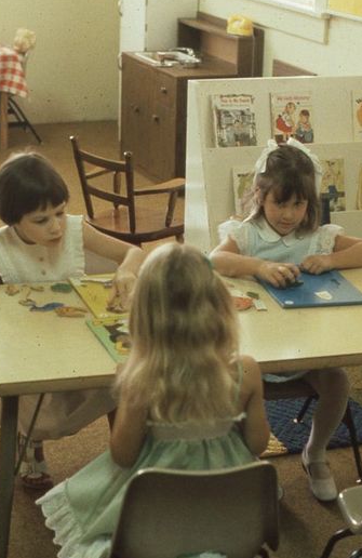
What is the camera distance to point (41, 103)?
7.88m

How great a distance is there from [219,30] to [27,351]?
170 inches

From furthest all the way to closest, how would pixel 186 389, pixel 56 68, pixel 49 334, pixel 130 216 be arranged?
1. pixel 56 68
2. pixel 130 216
3. pixel 49 334
4. pixel 186 389

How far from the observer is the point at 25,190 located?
2.64 metres

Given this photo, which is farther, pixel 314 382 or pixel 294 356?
pixel 314 382

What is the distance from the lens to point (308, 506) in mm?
2912

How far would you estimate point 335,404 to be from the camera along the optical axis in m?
2.84

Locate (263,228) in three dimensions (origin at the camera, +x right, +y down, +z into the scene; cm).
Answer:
(22, -14, 288)

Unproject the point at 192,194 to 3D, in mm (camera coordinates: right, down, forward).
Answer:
(46, -331, 4121)

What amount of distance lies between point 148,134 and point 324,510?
3.83 meters

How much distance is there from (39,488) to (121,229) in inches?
58.6

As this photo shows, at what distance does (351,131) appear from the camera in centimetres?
431

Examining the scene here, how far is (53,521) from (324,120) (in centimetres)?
252

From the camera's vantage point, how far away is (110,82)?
8.05 metres

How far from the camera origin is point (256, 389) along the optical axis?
2074 millimetres

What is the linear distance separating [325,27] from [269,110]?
1.19 metres

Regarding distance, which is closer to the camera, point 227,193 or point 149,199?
point 227,193

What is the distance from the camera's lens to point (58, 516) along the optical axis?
2195 millimetres

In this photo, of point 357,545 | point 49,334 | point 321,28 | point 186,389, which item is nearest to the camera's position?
point 186,389

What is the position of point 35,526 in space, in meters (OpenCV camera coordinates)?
(-0.39, 0.65, 2.78)

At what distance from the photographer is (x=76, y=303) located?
2.50m

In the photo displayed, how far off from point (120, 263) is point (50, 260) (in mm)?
190

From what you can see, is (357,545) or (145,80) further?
(145,80)
